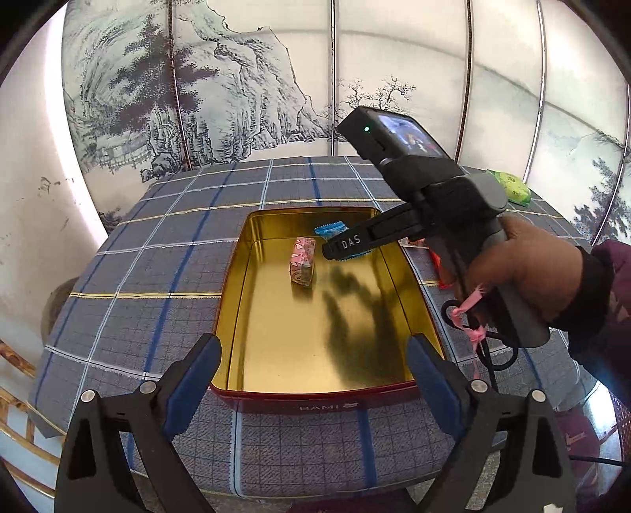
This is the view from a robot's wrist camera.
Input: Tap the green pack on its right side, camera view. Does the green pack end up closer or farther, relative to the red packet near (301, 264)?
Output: Closer
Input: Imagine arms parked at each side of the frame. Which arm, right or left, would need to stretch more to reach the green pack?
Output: Left
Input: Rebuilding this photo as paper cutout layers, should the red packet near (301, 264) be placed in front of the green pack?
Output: Yes
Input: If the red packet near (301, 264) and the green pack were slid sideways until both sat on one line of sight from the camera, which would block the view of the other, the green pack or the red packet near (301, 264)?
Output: The red packet
